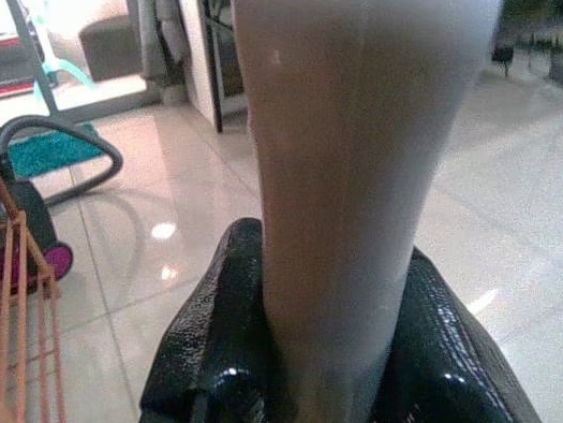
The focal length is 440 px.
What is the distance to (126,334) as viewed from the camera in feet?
3.238

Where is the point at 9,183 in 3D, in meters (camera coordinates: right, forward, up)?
(-0.646, 1.033, 0.067)

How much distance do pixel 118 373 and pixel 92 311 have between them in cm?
19.8

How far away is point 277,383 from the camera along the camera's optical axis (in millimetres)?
67

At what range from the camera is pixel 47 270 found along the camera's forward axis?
1050 millimetres

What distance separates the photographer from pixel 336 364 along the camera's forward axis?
61mm

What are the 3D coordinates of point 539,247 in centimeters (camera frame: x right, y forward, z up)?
(65.2, 111.6, -9.1)

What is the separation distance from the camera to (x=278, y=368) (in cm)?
6.5

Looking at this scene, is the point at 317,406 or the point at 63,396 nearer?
the point at 317,406

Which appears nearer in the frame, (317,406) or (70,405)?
(317,406)

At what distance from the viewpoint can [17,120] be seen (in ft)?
3.486

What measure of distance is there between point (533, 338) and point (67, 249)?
111.4cm

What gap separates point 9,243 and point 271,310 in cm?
102.0

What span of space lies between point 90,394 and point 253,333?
96.9 centimetres

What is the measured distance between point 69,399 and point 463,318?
0.989 meters

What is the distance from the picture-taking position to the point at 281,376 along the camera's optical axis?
2.58 inches

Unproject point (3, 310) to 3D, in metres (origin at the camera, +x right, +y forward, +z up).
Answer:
(-0.520, 0.819, -0.186)

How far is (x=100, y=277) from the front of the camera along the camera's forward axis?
1135mm

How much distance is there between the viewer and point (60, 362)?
3.085 feet
